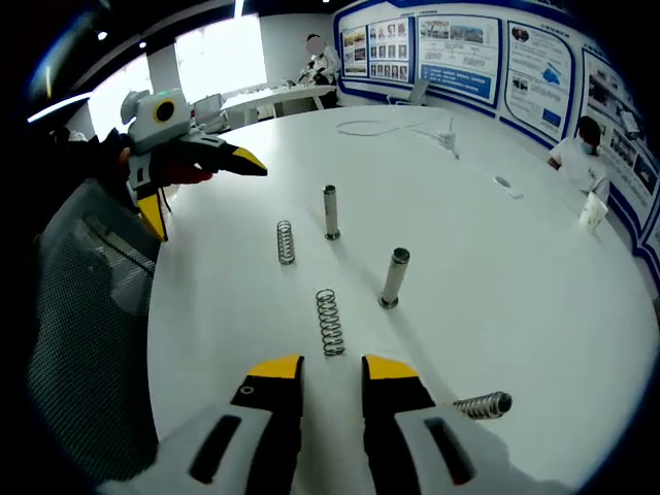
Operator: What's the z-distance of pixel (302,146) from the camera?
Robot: Pixel (302,146) sits about 42.1 cm away.
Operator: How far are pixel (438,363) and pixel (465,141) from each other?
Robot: Somewhere around 60.2 cm.
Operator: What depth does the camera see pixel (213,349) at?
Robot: Maybe 14.9 cm.
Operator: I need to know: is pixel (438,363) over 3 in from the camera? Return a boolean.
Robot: True
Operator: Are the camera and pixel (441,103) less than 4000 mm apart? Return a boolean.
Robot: True
